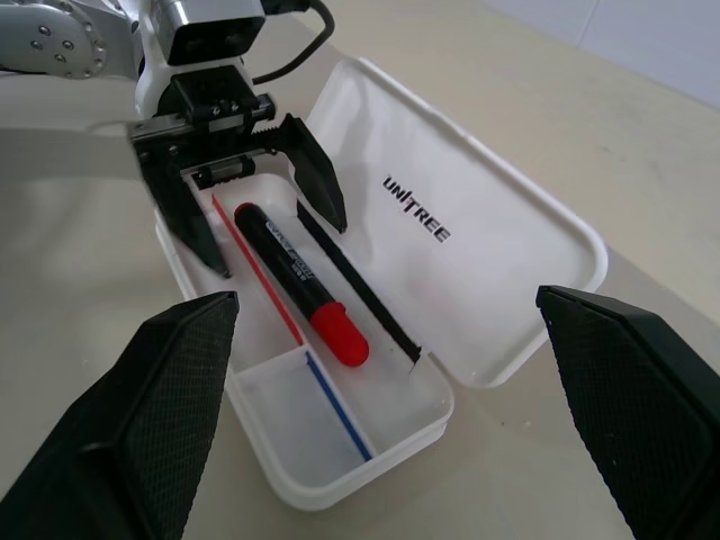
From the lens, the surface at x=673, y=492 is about 6 cm away.
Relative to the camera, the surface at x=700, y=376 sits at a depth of 6 cm.
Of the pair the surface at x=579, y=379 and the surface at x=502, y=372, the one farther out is the surface at x=502, y=372.
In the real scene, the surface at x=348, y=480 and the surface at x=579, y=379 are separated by 12 cm, point to point.
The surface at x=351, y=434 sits 21 cm from the camera.
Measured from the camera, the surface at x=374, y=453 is 20 cm away.
